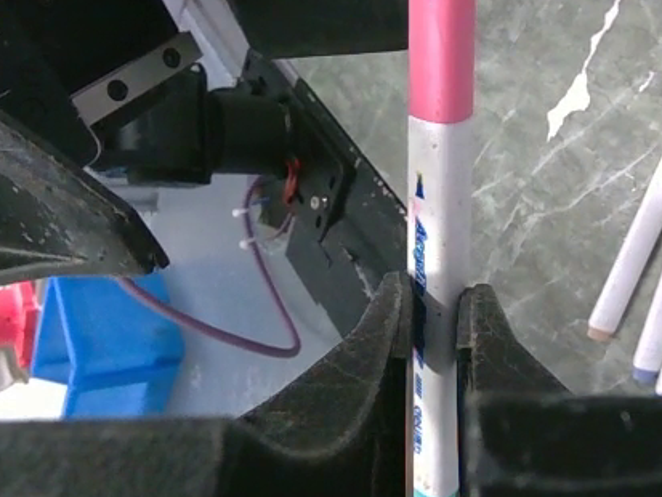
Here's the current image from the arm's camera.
I want to know how far point (x=395, y=337) is from the camera. In centimetres, please.
10.8 cm
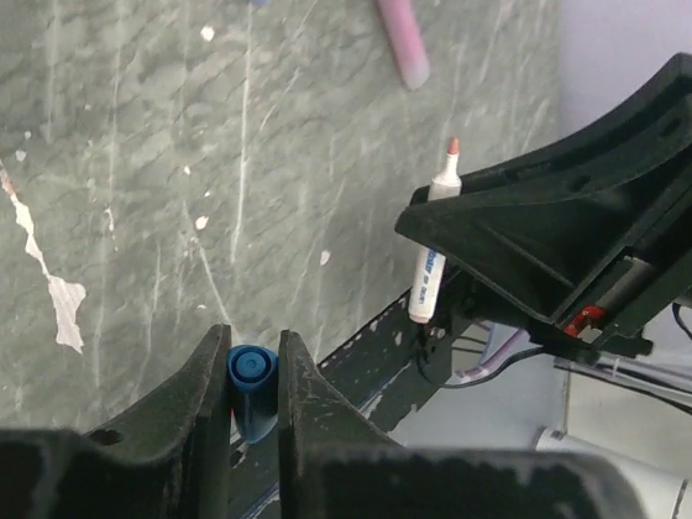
I want to know how far point (x=564, y=37) is from the camera. In centimetres, please.
67.7 cm
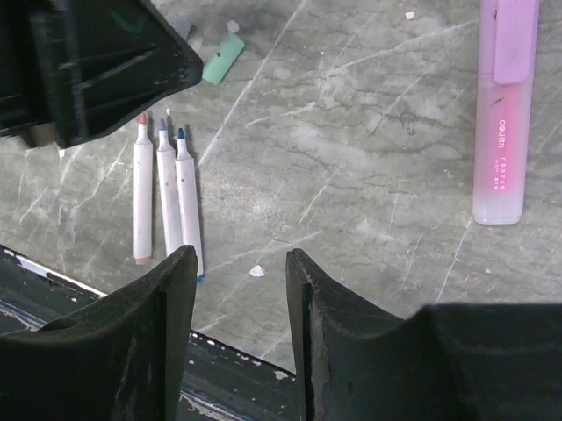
I want to know how far point (x=240, y=290) is from the camera. In centimetres, please.
28.0 cm
